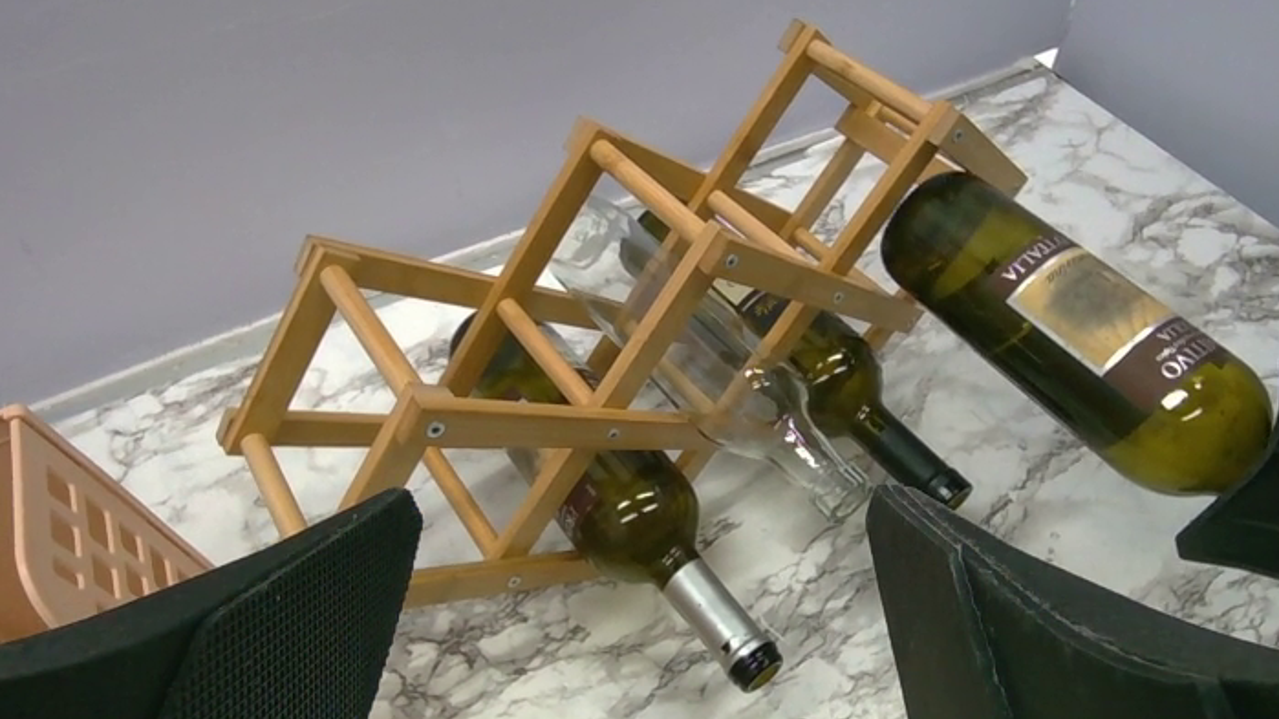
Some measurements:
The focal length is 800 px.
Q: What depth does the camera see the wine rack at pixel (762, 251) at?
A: The wine rack at pixel (762, 251) sits about 37.3 cm away.
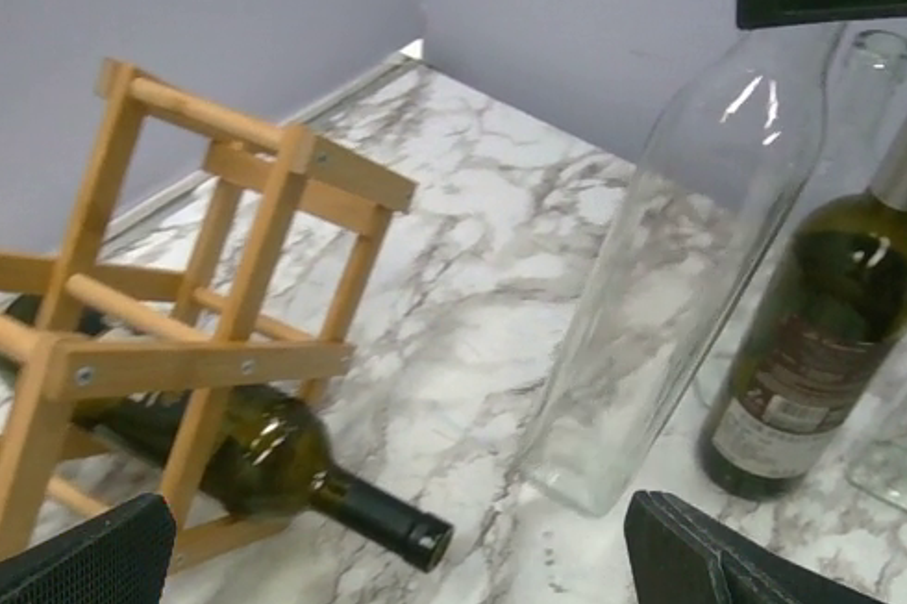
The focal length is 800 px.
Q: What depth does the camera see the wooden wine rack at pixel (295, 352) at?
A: The wooden wine rack at pixel (295, 352) sits about 42.3 cm away.
